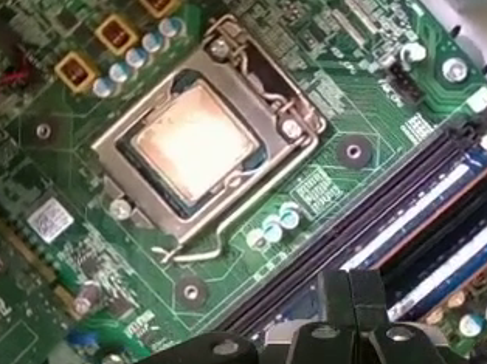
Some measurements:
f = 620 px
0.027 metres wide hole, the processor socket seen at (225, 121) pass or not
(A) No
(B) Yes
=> A
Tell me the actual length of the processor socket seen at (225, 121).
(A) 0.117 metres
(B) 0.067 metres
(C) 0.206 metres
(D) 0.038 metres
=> B
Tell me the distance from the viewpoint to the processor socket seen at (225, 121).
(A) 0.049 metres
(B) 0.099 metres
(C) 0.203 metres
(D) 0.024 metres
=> C
